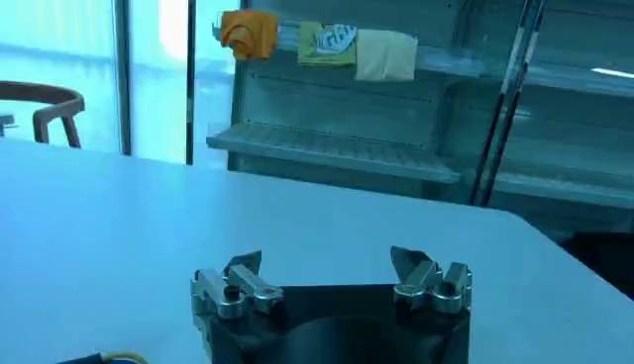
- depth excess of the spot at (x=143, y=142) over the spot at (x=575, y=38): 2 feet
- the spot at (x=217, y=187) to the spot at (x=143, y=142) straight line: 5 feet
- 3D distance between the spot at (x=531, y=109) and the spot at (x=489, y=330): 5 feet
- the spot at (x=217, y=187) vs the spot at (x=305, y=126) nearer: The spot at (x=217, y=187)
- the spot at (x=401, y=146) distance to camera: 5 feet
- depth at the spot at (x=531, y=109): 5 feet
